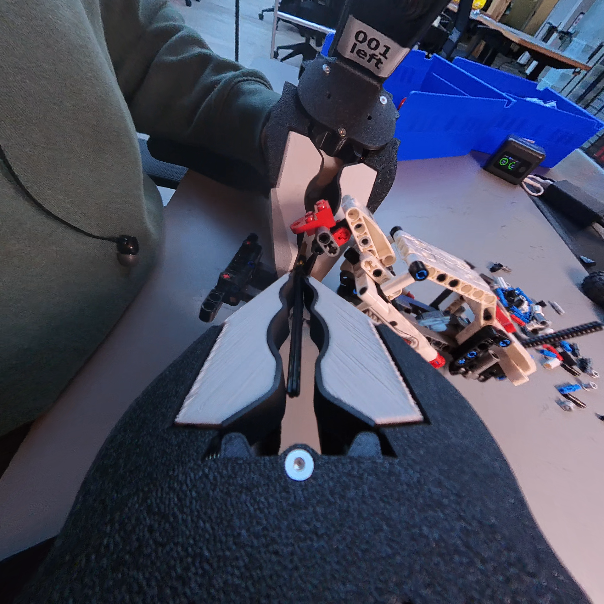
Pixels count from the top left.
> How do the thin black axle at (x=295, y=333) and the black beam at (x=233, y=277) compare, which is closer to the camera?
thin black axle
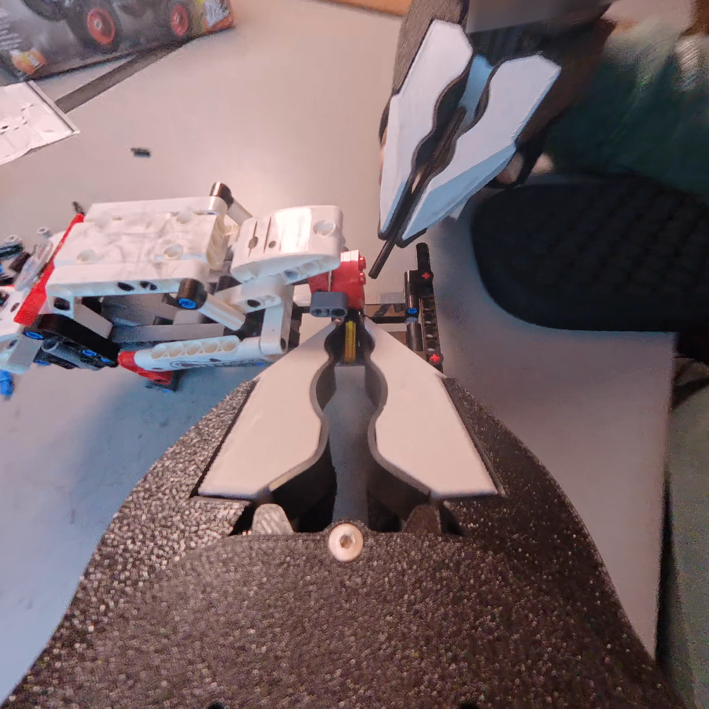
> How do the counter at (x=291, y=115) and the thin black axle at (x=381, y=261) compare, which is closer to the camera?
thin black axle
